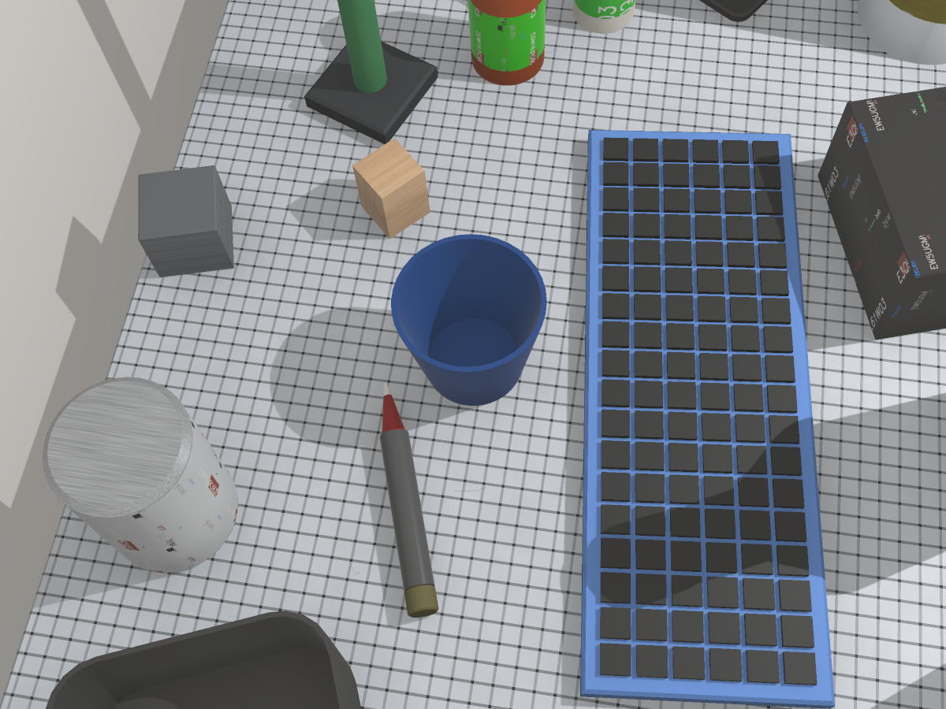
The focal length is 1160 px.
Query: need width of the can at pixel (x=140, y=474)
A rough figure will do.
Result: About 7cm.
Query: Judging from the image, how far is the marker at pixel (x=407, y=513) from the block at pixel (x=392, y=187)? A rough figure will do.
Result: About 20cm.
